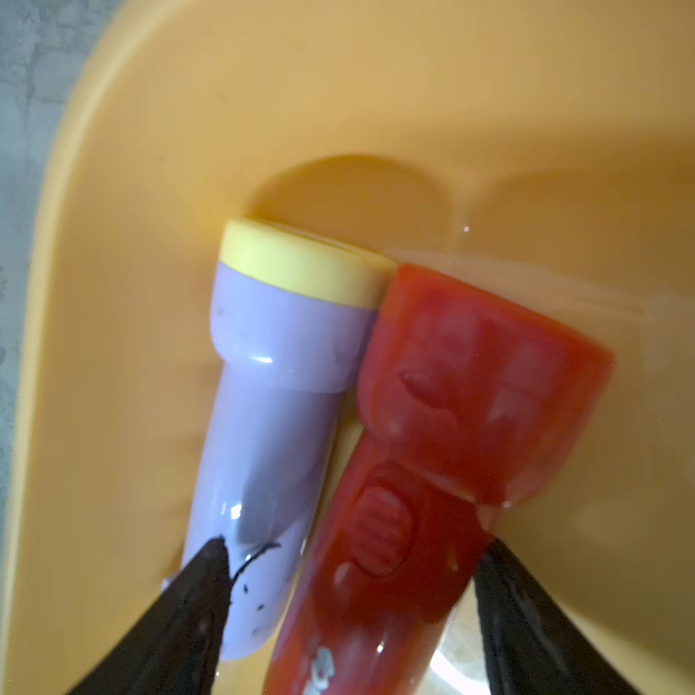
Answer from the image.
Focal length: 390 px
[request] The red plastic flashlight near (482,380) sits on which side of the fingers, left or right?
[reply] right
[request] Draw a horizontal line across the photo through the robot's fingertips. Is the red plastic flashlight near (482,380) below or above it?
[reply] above
